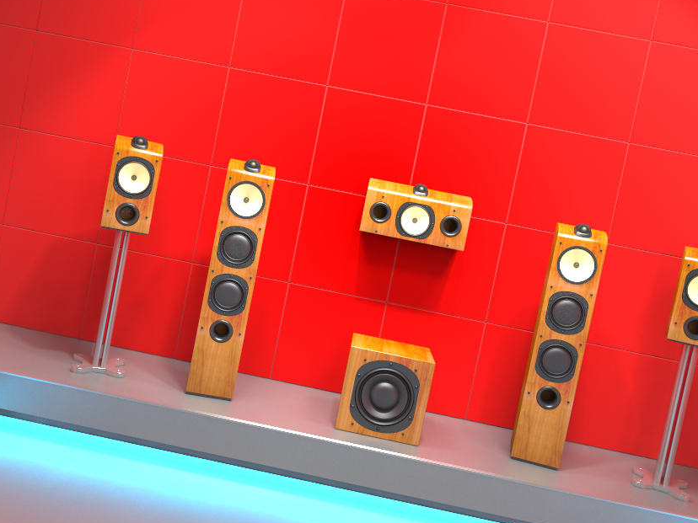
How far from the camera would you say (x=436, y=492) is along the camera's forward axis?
2.99 metres

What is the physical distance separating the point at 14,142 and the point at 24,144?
5 centimetres

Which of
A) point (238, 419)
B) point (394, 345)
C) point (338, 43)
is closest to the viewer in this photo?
point (238, 419)

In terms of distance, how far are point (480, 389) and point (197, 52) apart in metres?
2.20

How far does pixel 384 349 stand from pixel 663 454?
1268mm

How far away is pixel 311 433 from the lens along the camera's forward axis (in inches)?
120

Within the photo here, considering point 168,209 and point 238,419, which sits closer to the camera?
point 238,419

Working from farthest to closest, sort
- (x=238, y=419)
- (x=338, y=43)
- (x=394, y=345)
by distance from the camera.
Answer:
(x=338, y=43) > (x=394, y=345) > (x=238, y=419)

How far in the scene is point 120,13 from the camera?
12.1 ft

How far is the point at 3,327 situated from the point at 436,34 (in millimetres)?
2609

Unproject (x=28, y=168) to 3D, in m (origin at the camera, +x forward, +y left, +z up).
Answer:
(3.76, 1.63, 0.47)

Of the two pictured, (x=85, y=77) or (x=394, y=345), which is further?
(x=85, y=77)

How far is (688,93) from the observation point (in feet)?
11.9

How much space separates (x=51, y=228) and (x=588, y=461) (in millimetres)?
2848

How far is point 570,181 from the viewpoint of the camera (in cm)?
367

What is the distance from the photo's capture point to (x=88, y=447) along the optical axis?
3.08 metres

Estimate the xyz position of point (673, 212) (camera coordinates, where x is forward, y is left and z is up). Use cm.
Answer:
(367, -158, 24)

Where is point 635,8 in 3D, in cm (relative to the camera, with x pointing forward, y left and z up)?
(361, -138, 123)

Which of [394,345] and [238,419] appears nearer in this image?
[238,419]

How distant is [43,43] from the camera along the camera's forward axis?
146 inches

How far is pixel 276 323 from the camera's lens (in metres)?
3.77

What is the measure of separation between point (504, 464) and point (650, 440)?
1018 mm

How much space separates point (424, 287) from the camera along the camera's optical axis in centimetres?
373
